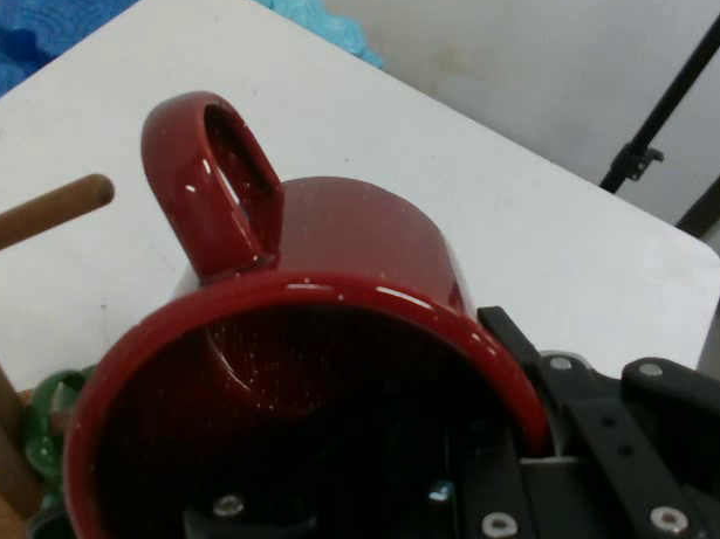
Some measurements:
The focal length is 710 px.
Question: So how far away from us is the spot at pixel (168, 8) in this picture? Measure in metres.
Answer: about 0.670 metres

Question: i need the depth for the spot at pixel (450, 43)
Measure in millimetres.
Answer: about 1105 millimetres

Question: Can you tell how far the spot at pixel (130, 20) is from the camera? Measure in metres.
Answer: about 0.653 metres

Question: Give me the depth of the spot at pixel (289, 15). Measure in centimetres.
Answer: about 79.0 centimetres

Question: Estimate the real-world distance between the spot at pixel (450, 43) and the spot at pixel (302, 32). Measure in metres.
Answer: about 0.477 metres

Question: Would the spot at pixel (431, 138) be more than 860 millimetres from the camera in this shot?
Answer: no

